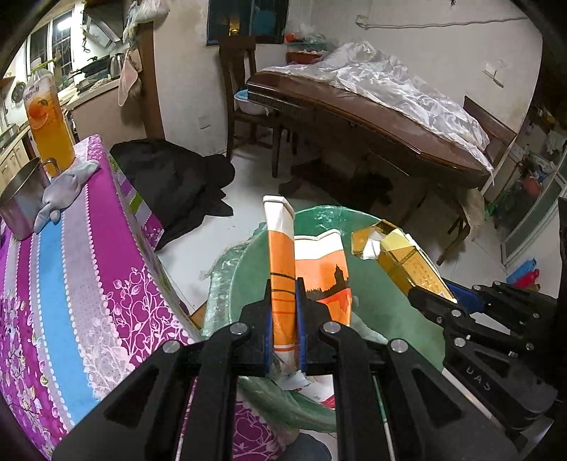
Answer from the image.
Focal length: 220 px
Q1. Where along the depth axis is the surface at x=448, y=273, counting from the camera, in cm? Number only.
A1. 108

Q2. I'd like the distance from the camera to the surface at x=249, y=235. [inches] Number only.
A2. 45

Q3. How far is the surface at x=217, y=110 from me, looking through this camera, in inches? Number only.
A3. 52

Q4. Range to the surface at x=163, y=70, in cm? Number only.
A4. 82

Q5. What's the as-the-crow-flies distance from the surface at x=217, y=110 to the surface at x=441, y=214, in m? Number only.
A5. 1.89

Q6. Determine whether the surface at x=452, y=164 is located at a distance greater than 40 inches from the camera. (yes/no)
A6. no

